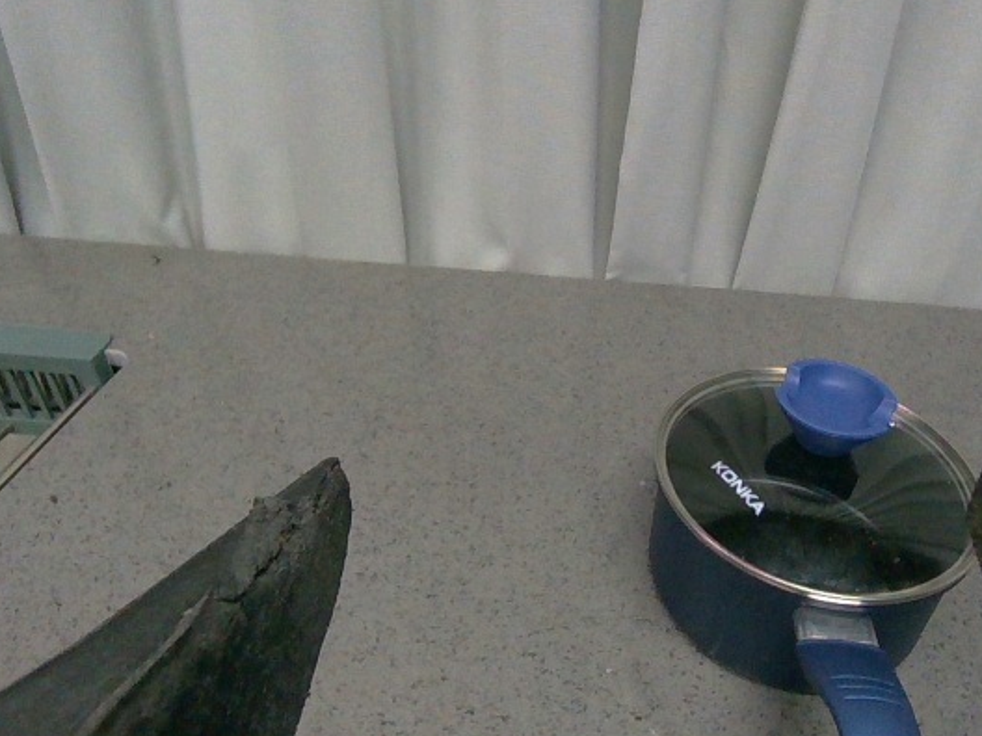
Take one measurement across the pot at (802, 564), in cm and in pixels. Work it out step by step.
Actual size: about 14.2 cm
Edge pixels: (650, 547), (940, 597)
Apparent size = sqrt((940 - 650)^2 + (597 - 547)^2) = 294 px
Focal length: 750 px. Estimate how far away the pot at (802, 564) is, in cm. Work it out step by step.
Depth = focal length * actual size / apparent size = 750 * 14.2 / 294 = 36.2 cm
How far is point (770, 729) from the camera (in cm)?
36.3
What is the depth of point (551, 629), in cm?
39.9
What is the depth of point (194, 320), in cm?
63.1
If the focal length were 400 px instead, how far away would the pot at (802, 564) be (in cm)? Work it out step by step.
Depth = focal length * actual size / apparent size = 400 * 14.2 / 294 = 19.3 cm
